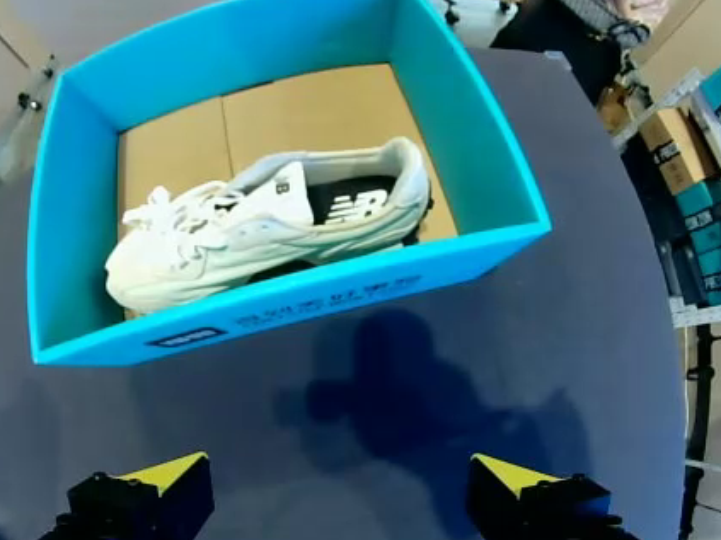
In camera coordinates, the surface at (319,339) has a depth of 12.7 in.
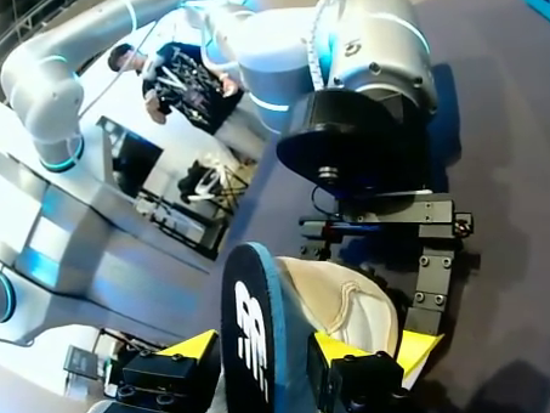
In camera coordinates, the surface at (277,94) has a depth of 10.8 in.
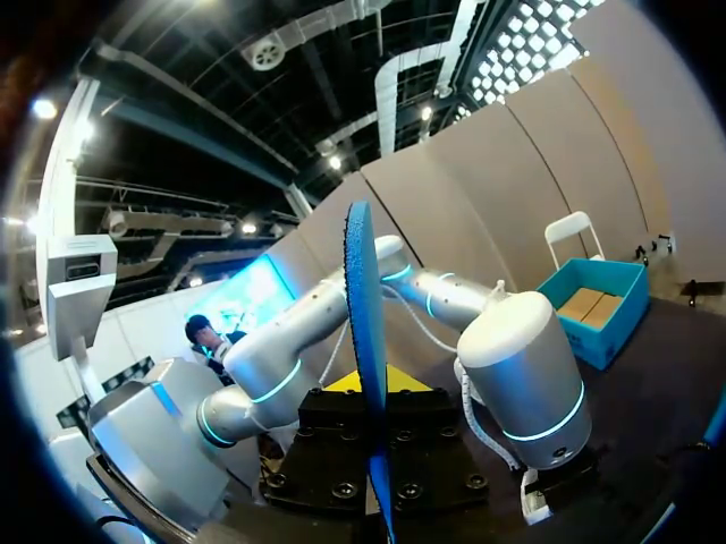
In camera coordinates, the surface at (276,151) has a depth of 178.9 in.
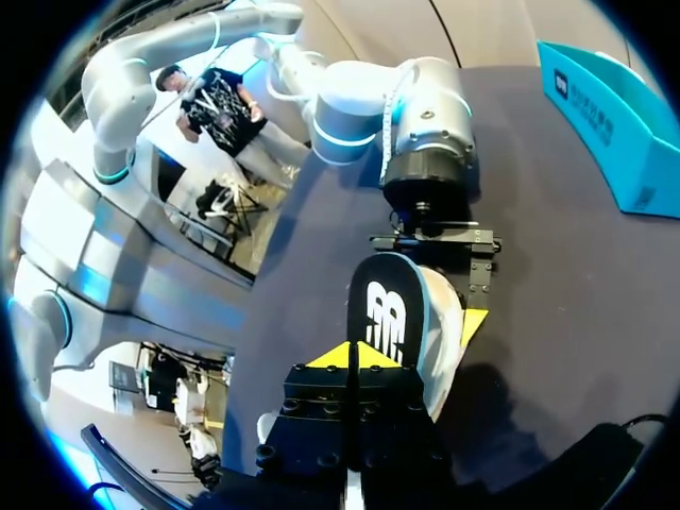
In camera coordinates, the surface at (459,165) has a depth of 5.9 in.
